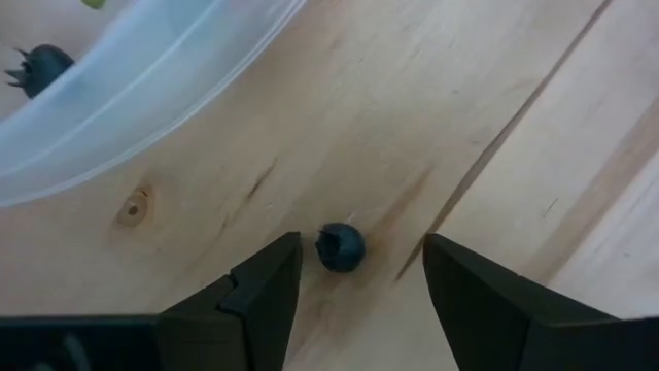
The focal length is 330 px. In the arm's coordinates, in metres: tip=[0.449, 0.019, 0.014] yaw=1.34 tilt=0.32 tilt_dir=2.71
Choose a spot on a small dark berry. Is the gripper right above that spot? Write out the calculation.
Small dark berry: at (340, 247)
Going straight down, the gripper lands at: (363, 247)
Error right in the picture ≈ -0.008 m
Error up in the picture ≈ 0.000 m
Picture right, in the arm's axes = (cos(yaw), sin(yaw)) = (cos(1.34), sin(1.34)) = (0.229, 0.973)
Picture up, in the arm's axes = (-sin(yaw), cos(yaw)) = (-0.973, 0.229)
Move = error right · picture right + error up · picture up = -0.008 · (0.229, 0.973) + 0.000 · (-0.973, 0.229) = (-0.002, -0.008) m
Target = tip + move = (0.449, 0.019) + (-0.002, -0.008) = (0.447, 0.011) m
Length of the move = √((-0.002)² + (-0.008)²) = 0.008 m
Lined up (within 0.02 m)? 0.008 < 0.02, so yes
